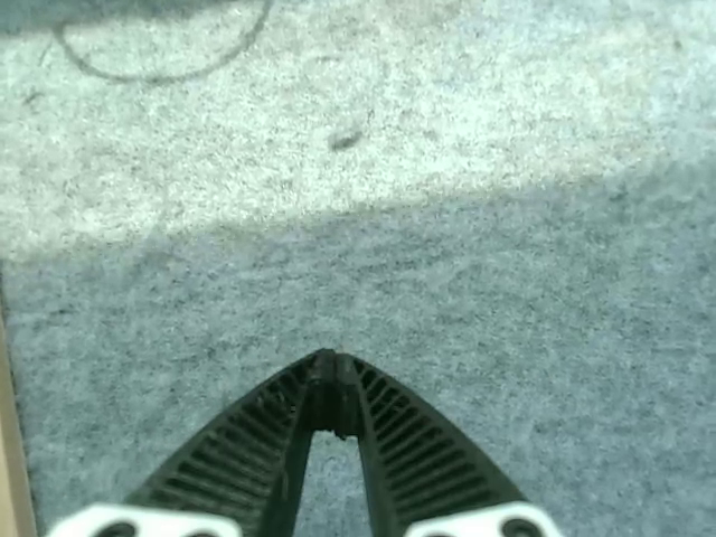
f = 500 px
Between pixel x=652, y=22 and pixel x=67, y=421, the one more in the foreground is pixel x=67, y=421.
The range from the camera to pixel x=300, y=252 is 17.9 centimeters.
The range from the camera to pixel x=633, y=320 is 17.3 centimeters.
